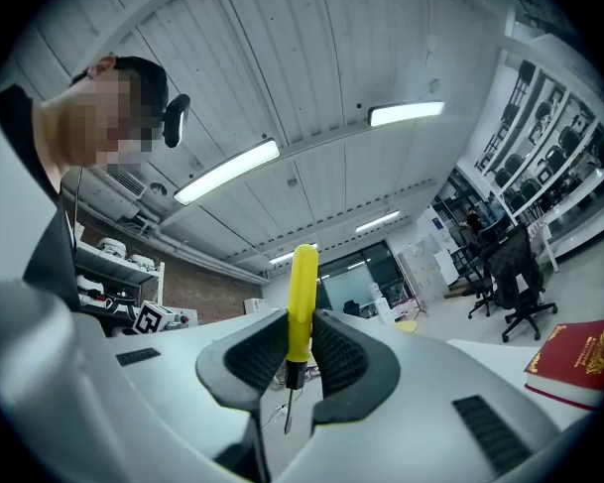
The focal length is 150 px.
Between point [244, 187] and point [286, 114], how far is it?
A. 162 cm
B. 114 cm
B
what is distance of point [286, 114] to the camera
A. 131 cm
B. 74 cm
A
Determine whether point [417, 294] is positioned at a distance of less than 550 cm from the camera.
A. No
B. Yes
B
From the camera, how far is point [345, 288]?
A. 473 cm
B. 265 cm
A
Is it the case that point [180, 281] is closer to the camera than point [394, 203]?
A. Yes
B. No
A
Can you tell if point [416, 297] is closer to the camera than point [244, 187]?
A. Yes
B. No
B
